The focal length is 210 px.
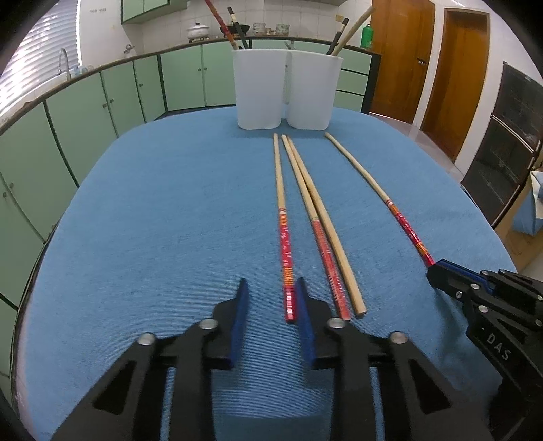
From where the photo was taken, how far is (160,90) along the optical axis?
1532 millimetres

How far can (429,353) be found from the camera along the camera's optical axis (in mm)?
93

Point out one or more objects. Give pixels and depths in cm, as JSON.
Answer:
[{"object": "white two-cup holder", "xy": [288, 92], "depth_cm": 24.4}, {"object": "blue tablecloth", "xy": [153, 221], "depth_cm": 16.1}, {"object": "red-ended chopstick", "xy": [322, 244], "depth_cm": 14.7}]

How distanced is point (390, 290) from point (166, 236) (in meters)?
0.175

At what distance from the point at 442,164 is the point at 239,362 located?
2.220m

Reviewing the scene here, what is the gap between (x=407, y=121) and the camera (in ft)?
6.847

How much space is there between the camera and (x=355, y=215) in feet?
0.571

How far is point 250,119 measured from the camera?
0.266 meters

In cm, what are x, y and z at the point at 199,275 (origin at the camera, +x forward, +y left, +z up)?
(13.2, 4.8, -3.0)

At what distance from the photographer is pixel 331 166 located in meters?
0.223

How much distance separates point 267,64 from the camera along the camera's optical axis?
19.9 cm

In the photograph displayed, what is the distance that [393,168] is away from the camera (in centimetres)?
23.6

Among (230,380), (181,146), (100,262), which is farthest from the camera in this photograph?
(181,146)

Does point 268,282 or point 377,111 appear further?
point 377,111

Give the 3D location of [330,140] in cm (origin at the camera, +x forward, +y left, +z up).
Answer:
(26.9, -8.4, 12.9)

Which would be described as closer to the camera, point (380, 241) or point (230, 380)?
point (230, 380)

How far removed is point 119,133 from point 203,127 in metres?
1.461

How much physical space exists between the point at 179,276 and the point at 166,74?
2.296 m
